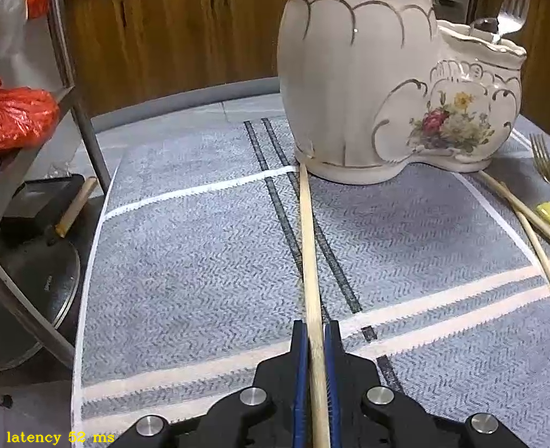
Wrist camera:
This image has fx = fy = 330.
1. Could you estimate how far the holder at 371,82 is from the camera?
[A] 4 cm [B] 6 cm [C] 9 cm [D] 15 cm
D
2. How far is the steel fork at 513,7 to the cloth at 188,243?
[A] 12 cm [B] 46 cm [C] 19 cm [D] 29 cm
D
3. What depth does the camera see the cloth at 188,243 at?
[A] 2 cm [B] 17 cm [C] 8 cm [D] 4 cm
B
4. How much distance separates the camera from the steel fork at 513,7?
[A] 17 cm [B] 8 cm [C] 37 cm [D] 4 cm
A
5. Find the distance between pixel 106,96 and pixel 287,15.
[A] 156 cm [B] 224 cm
A
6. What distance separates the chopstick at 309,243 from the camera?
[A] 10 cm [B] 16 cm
B
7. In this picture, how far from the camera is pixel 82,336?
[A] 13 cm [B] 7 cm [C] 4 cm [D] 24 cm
A
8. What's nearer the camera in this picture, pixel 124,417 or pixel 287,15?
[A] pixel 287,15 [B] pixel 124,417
B
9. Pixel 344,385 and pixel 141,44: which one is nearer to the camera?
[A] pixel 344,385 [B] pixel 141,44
A
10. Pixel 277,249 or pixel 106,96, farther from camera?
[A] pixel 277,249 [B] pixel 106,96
B
